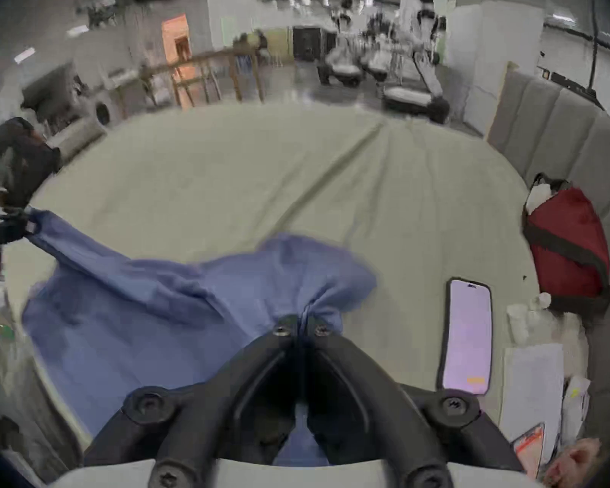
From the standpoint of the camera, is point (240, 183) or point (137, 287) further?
point (240, 183)

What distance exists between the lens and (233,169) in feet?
1.414

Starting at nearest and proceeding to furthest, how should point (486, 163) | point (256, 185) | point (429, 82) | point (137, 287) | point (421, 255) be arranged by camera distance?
point (137, 287) < point (421, 255) < point (256, 185) < point (486, 163) < point (429, 82)

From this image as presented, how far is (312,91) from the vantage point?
8.899 feet

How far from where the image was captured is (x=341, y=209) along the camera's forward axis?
0.352m

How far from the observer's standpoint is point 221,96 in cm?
275.6

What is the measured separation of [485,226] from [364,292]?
0.992ft

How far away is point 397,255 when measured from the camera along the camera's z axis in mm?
295

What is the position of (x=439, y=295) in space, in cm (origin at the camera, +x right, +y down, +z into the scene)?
(18.1, 7.2, 25.2)

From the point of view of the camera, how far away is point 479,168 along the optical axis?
458 millimetres

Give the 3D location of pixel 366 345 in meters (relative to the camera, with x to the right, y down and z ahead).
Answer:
(0.069, 0.116, 0.221)

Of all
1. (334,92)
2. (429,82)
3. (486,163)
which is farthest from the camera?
(334,92)

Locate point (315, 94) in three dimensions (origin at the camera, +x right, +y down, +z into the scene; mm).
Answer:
(157, -2140, 2595)

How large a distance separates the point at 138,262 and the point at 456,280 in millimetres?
457

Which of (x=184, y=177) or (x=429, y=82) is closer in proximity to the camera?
(x=184, y=177)

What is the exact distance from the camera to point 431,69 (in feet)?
4.518

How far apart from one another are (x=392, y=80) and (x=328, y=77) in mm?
1648

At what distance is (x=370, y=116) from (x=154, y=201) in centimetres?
74.0

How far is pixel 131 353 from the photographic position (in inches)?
6.62

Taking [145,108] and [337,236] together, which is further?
[145,108]

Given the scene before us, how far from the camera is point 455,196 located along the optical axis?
378mm

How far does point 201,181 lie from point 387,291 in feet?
1.324

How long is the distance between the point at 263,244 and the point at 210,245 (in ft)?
0.269
